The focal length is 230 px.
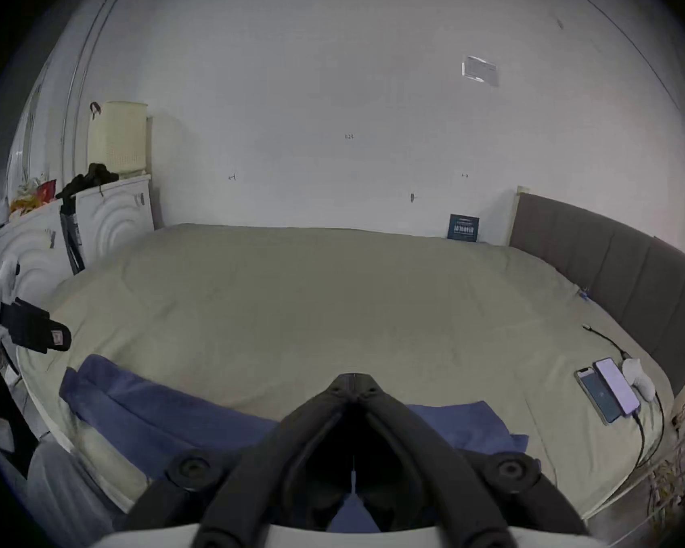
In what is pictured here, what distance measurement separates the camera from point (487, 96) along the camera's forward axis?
793 mm

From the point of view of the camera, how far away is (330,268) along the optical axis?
65.0 cm

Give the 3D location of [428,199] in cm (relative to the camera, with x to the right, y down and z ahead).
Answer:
(43.6, -38.3, 107.5)

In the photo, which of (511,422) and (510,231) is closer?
(511,422)

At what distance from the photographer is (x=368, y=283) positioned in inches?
22.75

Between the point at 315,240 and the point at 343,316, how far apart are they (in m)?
0.50

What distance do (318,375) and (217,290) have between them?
1.148ft

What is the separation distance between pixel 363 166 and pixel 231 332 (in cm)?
96.2

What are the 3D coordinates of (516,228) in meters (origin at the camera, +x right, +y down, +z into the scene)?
(0.899, -0.241, 0.951)

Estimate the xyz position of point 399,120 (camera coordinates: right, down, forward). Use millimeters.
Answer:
(264, -744, 930)

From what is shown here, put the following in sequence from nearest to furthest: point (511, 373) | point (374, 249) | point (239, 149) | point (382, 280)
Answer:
point (511, 373) < point (382, 280) < point (374, 249) < point (239, 149)

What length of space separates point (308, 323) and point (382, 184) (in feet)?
2.88

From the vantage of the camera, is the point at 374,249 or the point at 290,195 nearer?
the point at 374,249

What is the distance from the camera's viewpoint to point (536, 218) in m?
0.79

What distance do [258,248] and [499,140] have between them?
1281mm

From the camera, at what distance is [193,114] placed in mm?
966

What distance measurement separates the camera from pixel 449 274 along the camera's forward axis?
2.119 ft

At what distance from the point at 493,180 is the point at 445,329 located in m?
1.02

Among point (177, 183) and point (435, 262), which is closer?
point (435, 262)

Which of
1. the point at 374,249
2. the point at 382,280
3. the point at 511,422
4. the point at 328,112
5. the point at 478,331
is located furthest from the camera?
the point at 328,112

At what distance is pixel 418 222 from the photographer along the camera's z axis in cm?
113.0

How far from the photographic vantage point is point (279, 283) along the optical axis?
0.56 meters

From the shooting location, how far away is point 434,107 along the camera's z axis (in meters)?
0.88
